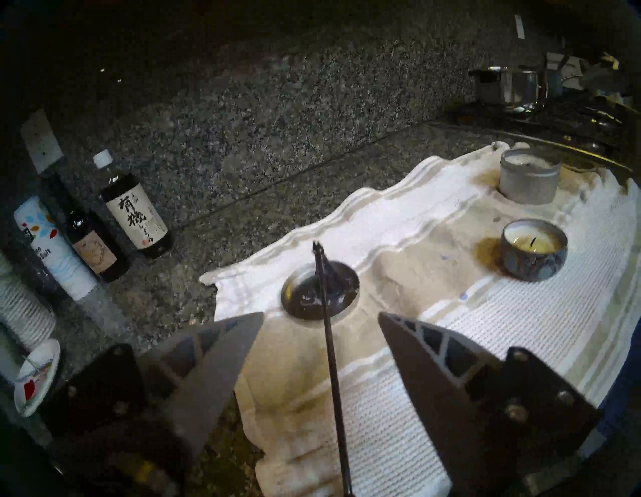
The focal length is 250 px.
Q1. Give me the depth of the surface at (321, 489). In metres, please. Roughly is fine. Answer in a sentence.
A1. In camera coordinates, the surface at (321, 489) has a depth of 0.12 m.

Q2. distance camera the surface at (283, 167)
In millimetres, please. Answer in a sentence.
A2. The distance from the camera to the surface at (283, 167) is 564 mm.

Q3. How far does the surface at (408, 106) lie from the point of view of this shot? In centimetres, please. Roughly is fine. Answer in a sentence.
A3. From the viewpoint of this photo, the surface at (408, 106) is 65 cm away.

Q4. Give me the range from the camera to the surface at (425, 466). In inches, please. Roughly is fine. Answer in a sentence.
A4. In camera coordinates, the surface at (425, 466) has a depth of 5 in.

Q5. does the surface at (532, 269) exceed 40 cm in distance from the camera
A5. no

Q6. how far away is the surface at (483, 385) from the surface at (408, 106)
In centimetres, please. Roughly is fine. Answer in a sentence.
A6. In the real scene, the surface at (408, 106) and the surface at (483, 385) are separated by 76 cm, point to point.

